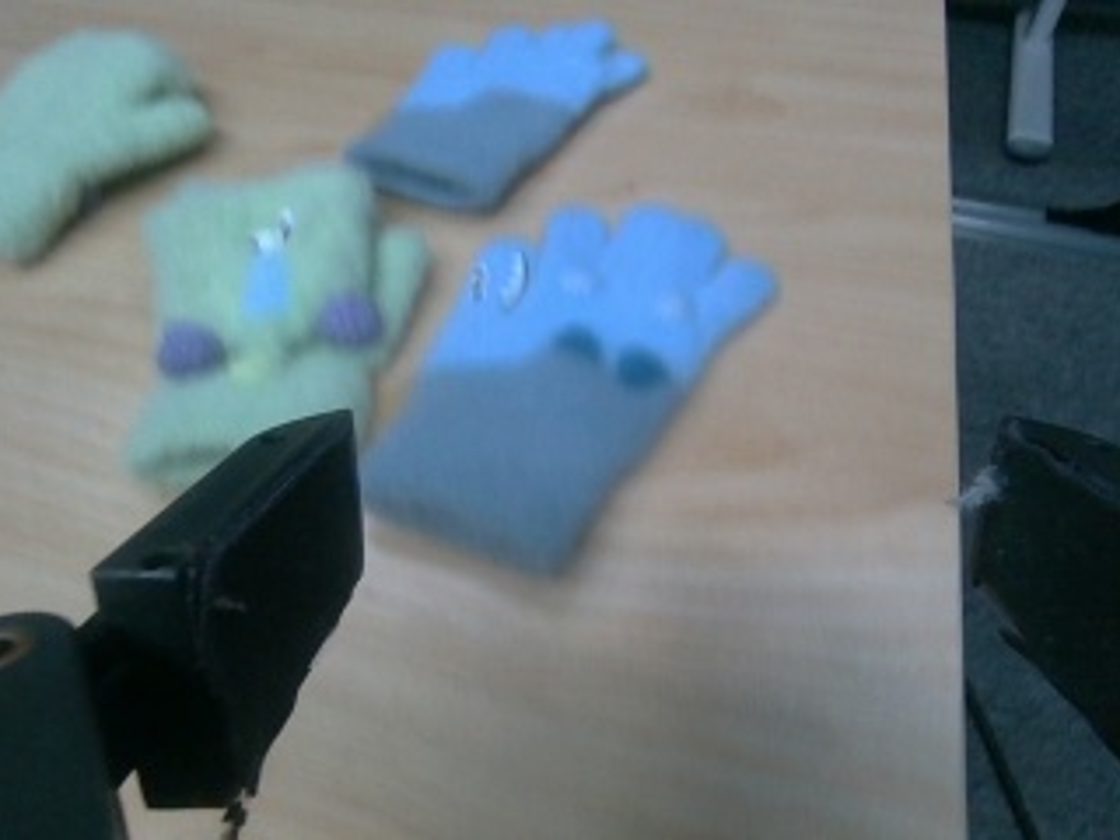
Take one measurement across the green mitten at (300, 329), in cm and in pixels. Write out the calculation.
Physical size ≈ 6.5 cm
Edge pixels: (157, 317), (398, 338)
Size in the image = √((398 - 157)² + (338 - 317)²) = 242 px
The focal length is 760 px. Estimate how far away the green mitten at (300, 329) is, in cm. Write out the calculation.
Distance = focal length × physical size / size in the image = 760 × 6.5 / 242 = 20.4 cm
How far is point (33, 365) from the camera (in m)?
0.225
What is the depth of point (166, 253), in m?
0.222
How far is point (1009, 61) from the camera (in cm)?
145.3
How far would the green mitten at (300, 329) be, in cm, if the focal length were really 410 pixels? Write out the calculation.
Distance = focal length × physical size / size in the image = 410 × 6.5 / 242 = 11.0 cm
